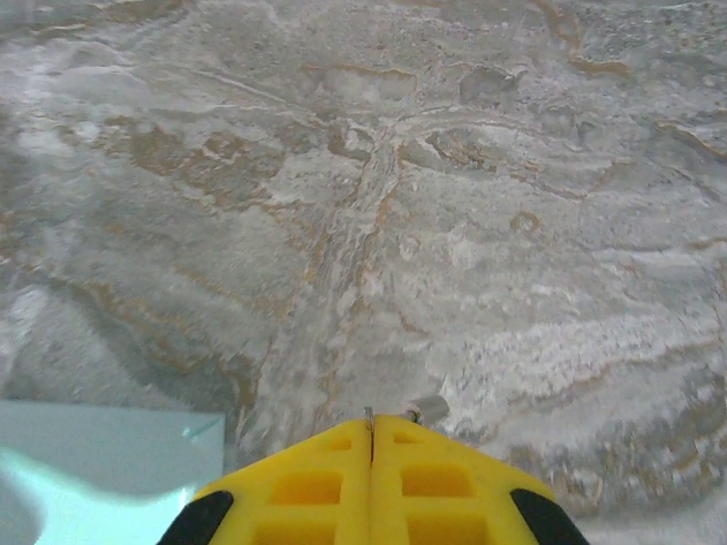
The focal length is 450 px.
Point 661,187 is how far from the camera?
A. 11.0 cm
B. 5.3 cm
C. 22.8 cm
C. 22.8 cm

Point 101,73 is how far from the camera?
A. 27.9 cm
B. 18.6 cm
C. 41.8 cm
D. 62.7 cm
A. 27.9 cm

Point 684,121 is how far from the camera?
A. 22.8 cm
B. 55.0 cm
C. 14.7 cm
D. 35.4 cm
A. 22.8 cm

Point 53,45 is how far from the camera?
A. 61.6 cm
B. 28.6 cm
B. 28.6 cm

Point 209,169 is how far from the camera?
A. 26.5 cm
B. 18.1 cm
A. 26.5 cm

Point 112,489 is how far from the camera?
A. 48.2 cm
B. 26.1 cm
B. 26.1 cm

